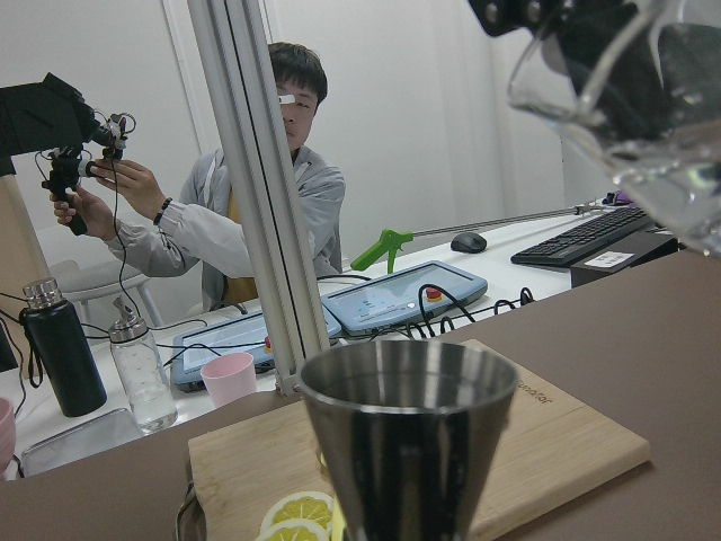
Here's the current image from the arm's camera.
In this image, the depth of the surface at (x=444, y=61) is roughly 8.8 ft.
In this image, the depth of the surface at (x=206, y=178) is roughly 4.8 ft.
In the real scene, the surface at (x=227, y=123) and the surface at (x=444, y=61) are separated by 8.0 ft, point to point.
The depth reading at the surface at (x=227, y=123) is 1.7 ft.
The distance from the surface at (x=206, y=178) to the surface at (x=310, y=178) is 1.1 ft.
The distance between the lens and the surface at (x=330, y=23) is 8.0 ft.
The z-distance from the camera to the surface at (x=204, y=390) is 2.9 ft.
